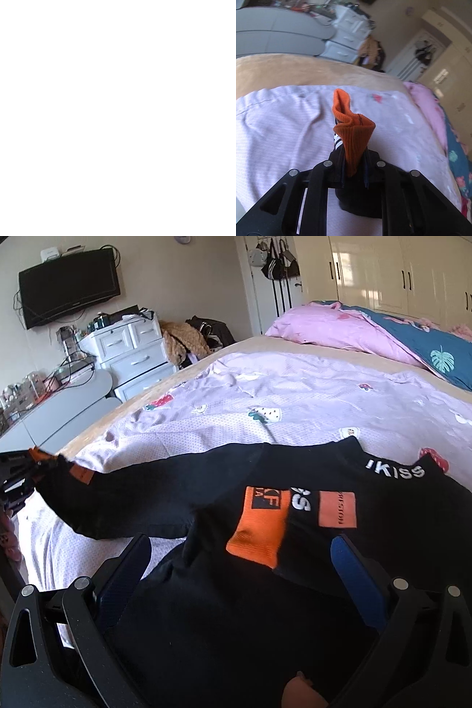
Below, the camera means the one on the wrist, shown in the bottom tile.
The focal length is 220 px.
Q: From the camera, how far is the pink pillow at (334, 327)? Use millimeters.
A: Close to 829 millimeters.
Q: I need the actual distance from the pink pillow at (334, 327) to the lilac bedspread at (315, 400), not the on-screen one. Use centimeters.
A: roughly 75.7 centimeters
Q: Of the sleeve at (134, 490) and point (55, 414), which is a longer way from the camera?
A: Point (55, 414) lies farther out.
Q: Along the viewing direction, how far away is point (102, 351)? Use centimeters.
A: 104.5 centimeters from the camera.
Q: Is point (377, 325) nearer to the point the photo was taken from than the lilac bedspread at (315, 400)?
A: No.
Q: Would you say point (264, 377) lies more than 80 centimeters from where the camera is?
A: No.
